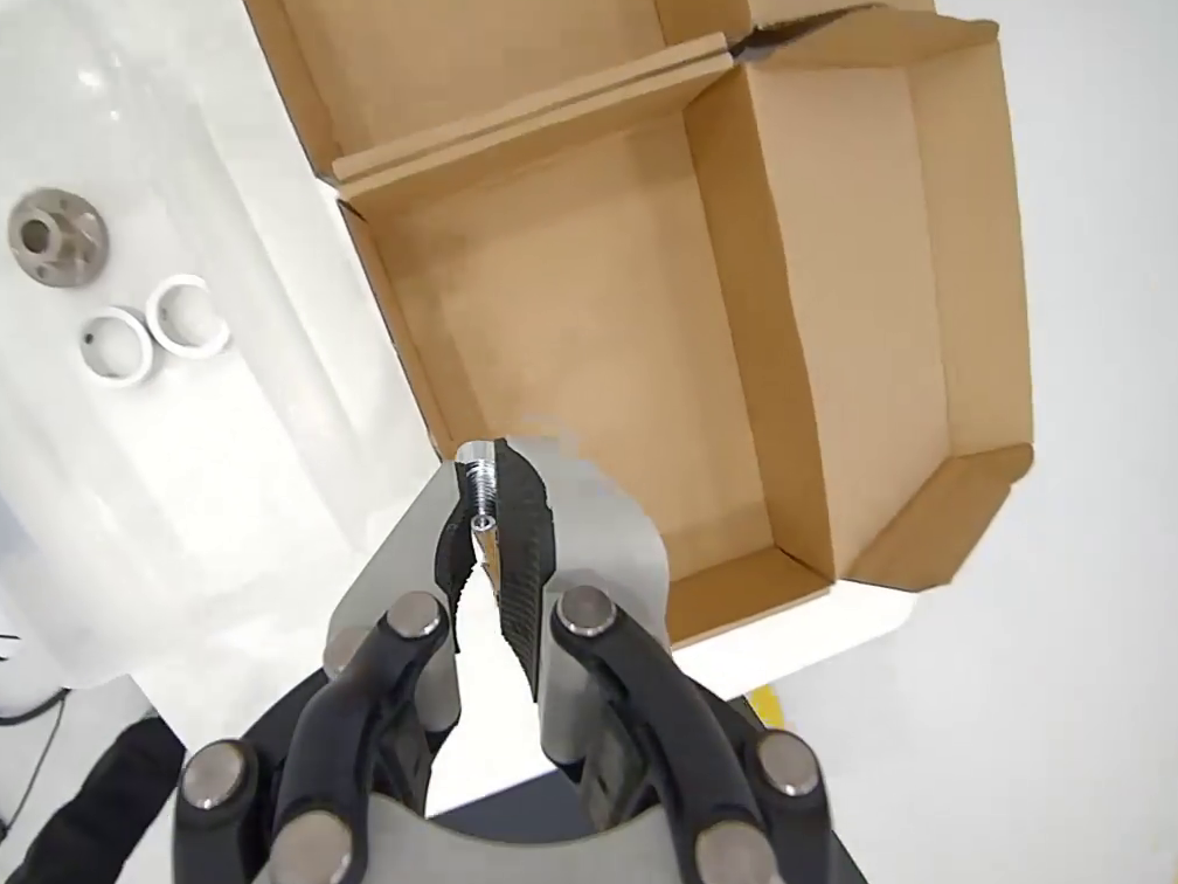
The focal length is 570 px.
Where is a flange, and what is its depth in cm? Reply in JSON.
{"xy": [55, 234], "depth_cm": 30.4}
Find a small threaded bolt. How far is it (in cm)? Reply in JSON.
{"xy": [476, 462], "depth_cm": 12.9}
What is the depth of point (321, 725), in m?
0.071
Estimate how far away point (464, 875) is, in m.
0.057
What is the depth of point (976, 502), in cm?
40.6
